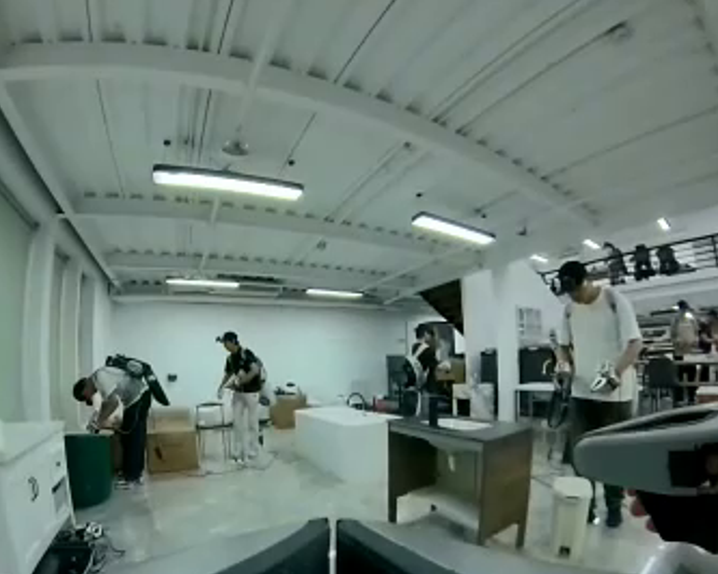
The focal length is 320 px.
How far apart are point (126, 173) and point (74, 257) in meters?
1.625

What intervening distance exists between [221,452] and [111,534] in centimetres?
252.9

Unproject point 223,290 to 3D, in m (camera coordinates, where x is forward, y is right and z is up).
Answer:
(5.205, -2.242, 0.005)

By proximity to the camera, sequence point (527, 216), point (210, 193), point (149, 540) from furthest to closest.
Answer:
1. point (527, 216)
2. point (210, 193)
3. point (149, 540)

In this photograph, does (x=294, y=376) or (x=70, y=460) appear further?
(x=294, y=376)

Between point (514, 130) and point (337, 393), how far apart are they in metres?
4.500

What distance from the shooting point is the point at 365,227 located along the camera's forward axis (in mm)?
4502

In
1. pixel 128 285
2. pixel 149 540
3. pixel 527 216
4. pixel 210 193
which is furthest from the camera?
pixel 128 285

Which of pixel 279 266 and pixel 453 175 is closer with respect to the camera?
pixel 453 175

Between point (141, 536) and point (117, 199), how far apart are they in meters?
3.187

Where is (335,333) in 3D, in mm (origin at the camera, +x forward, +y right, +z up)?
(5642, -409, -796)

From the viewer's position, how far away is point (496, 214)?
4142 millimetres

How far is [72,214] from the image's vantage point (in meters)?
2.672

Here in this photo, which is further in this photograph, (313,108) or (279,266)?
(279,266)

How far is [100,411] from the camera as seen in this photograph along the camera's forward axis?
2.324 metres

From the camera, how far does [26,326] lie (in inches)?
84.26

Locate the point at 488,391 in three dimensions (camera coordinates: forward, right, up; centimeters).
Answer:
(483.5, 207.5, -157.7)

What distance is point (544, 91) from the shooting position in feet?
7.071

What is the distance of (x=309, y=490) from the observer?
2572mm

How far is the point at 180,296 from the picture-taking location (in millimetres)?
4933

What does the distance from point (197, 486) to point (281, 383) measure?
2.670 metres

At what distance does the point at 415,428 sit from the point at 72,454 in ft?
8.415

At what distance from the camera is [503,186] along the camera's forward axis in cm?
349.6
